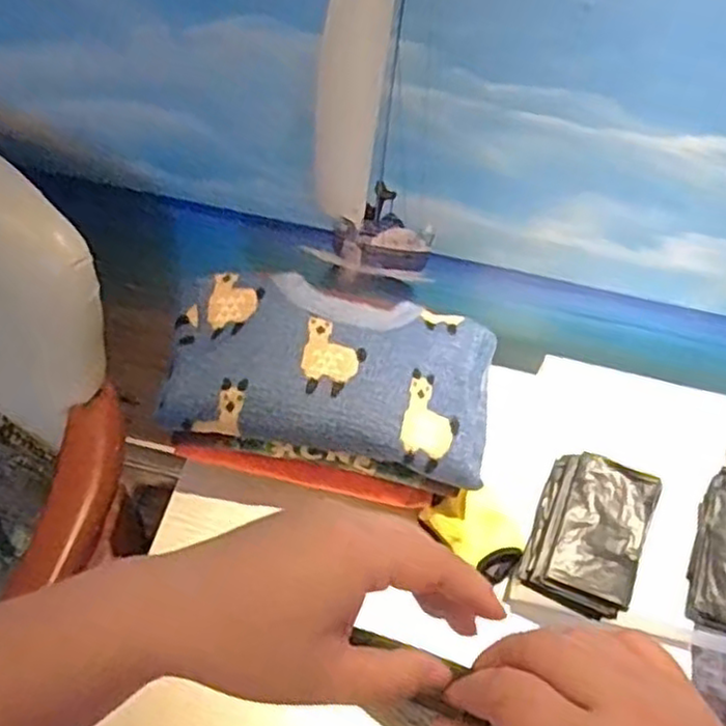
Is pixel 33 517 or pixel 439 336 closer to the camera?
pixel 439 336

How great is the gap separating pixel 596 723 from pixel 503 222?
24.95 inches

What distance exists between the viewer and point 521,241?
821 millimetres

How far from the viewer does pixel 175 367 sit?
74.4cm

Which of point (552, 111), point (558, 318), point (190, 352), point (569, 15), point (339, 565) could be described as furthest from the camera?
point (558, 318)

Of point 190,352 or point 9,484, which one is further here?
point 9,484

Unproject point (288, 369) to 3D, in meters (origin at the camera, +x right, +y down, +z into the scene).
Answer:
(-0.074, 0.007, 0.720)

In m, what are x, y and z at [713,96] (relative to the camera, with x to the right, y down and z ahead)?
(0.304, -0.231, 0.628)

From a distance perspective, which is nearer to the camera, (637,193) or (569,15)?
(569,15)

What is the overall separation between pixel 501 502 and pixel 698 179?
65.6 cm

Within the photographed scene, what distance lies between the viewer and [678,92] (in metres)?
0.631

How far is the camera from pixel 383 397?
71.2 cm

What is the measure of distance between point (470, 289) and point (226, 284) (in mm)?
306

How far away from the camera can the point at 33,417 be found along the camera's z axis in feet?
2.980

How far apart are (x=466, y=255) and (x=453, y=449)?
256 millimetres

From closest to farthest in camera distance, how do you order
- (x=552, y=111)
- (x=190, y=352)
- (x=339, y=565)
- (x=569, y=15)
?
(x=339, y=565)
(x=569, y=15)
(x=552, y=111)
(x=190, y=352)

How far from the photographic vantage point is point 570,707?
24.7 centimetres

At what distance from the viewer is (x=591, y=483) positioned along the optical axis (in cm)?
76.3

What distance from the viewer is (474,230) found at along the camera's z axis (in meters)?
0.827

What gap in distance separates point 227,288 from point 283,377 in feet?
0.420

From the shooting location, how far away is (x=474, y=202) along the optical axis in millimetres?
794

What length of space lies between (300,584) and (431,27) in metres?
0.532

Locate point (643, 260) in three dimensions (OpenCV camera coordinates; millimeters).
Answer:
(312, -114, 805)
